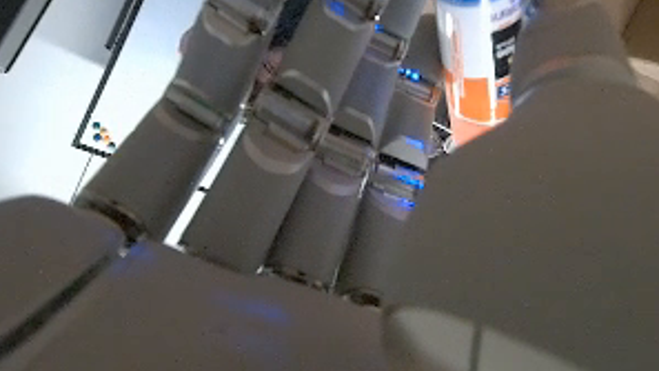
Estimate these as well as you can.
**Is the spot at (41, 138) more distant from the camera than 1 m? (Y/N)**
Y

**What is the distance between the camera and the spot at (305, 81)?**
0.103 m

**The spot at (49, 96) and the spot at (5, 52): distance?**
1.551 m

